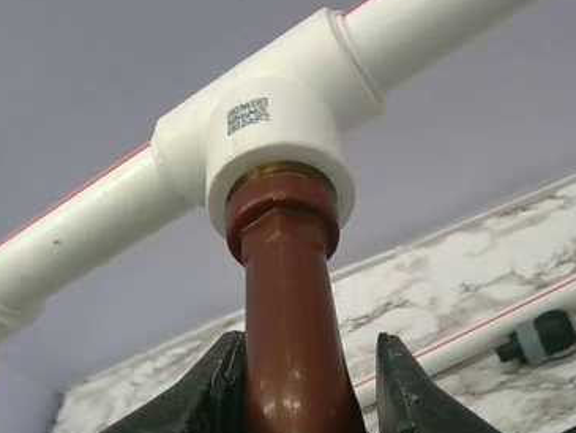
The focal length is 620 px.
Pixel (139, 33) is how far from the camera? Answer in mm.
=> That's 586 mm.
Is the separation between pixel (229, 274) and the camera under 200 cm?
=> Yes
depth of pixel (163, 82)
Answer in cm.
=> Close to 61.5 cm.
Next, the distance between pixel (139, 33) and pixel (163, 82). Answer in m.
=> About 0.050 m apart.
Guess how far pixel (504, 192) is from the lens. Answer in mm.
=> Roughly 656 mm from the viewpoint.
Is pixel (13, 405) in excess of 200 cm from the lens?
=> No
